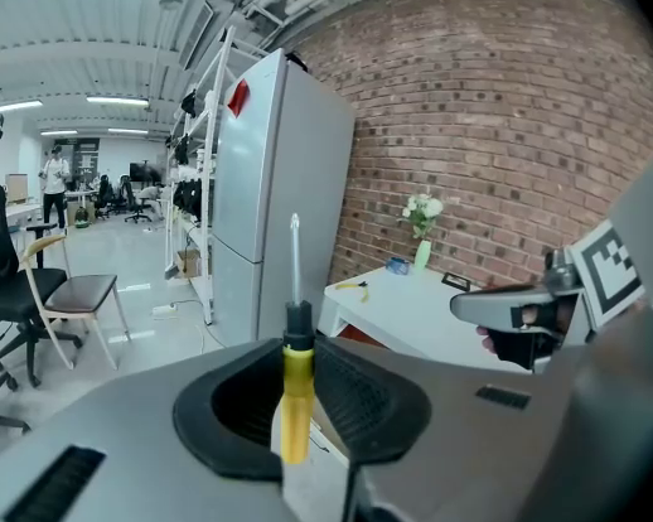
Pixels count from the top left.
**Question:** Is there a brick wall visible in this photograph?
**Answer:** Yes, there is.

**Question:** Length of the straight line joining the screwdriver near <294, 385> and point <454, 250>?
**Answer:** 35.5 inches

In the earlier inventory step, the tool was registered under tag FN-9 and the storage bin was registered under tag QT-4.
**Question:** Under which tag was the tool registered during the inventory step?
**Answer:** The tool was registered under tag FN-9.

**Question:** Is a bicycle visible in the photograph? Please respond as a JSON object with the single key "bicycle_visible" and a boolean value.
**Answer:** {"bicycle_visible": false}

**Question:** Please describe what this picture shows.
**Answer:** A gripper holds a screwdriver with a yellow and black handle in a bright workspace containing a tall refrigerator, a white table with flowers, chairs and a brick wall.

